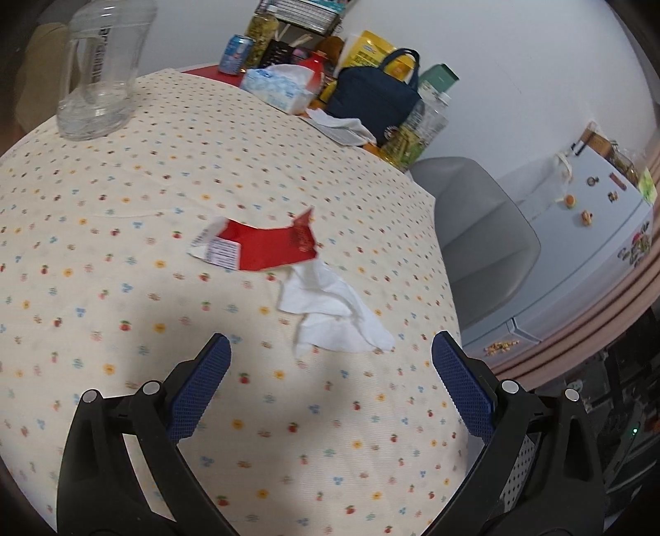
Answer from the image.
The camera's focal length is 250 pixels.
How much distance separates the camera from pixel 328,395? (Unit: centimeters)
17.1 cm.
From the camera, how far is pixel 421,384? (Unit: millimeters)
221 mm.
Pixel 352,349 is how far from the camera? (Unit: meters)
0.206 m.
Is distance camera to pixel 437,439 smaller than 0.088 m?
No.
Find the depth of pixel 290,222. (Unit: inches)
10.2 in.
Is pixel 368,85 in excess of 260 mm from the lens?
Yes.
